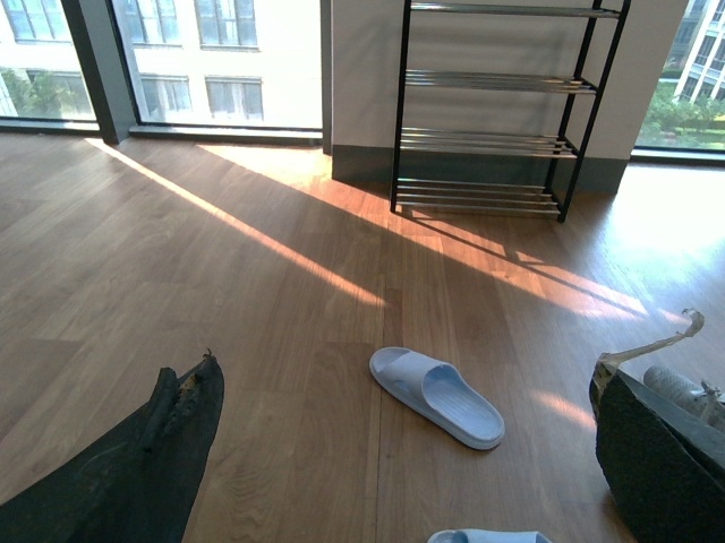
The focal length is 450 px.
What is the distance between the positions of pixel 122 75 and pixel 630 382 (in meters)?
2.034

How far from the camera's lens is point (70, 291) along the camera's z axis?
929 millimetres

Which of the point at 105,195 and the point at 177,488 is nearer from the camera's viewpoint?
the point at 177,488

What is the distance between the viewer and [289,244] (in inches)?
43.61

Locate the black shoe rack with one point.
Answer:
(493, 108)

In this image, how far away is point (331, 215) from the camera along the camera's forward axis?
49.09 inches

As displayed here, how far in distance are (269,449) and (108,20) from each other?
1684 mm

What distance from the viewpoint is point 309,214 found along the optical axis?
49.24 inches

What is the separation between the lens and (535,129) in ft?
4.355

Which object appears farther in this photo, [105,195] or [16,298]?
[105,195]

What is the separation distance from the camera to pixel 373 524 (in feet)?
1.842

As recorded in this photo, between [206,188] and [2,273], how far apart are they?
57.5 centimetres

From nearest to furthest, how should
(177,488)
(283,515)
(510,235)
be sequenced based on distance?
(177,488), (283,515), (510,235)

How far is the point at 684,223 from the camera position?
4.185 ft

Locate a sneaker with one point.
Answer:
(685, 394)

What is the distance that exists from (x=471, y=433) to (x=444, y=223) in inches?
26.95

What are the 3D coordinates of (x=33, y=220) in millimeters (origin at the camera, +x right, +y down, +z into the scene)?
(-873, -154, 1188)

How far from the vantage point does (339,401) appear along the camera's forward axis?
716mm

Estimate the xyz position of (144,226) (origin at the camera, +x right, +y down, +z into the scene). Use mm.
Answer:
(-567, -133, 1171)
